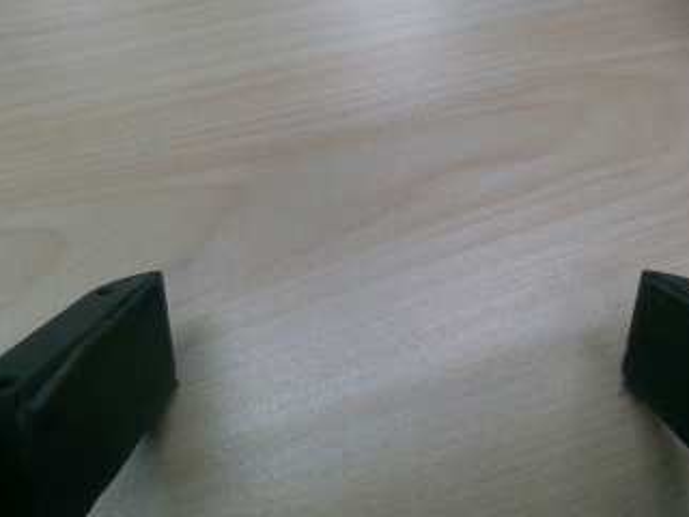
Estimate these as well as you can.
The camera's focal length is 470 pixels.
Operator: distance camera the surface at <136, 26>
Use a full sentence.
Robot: The camera sees the surface at <136, 26> at a depth of 16.7 cm.
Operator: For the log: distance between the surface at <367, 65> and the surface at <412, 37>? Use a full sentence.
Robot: In the real scene, the surface at <367, 65> and the surface at <412, 37> are separated by 2.2 cm, point to point.
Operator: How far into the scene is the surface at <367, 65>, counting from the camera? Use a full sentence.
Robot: Looking through the camera, the surface at <367, 65> is about 16.1 cm away.
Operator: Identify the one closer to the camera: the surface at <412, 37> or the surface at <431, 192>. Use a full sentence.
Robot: From the camera's viewpoint, the closer of the surface at <412, 37> and the surface at <431, 192> is the surface at <431, 192>.
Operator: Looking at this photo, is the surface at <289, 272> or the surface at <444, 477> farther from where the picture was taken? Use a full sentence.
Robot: Seen from the camera, of the surface at <289, 272> and the surface at <444, 477> the further one is the surface at <289, 272>.
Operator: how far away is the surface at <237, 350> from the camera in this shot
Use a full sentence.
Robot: The surface at <237, 350> sits 11.9 cm from the camera.
